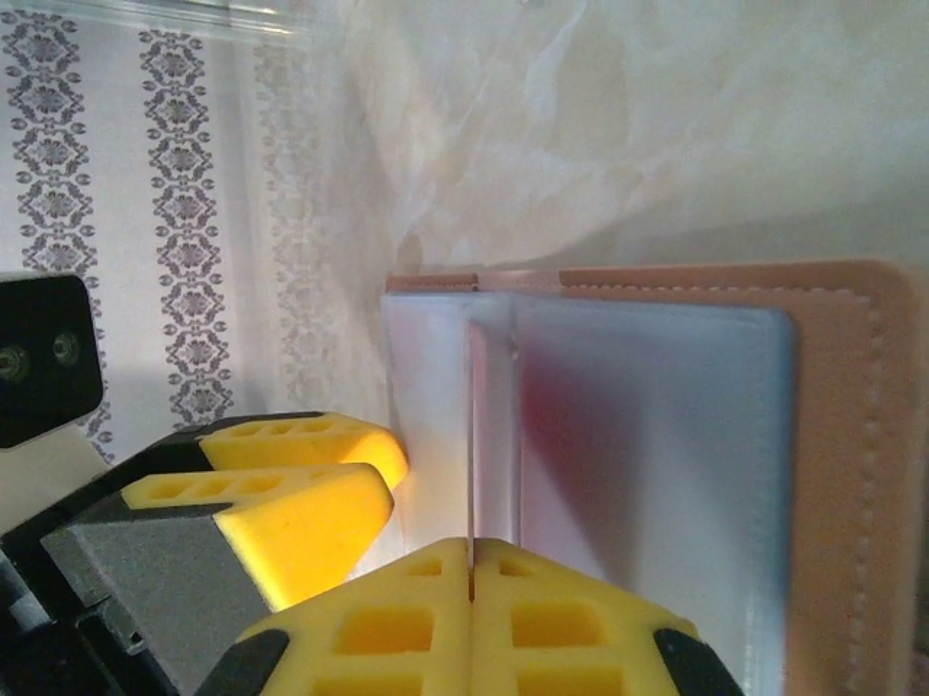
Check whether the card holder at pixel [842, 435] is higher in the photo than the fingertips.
yes
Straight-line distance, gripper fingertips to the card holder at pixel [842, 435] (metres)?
0.058 metres
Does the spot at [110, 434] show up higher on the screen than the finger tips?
yes
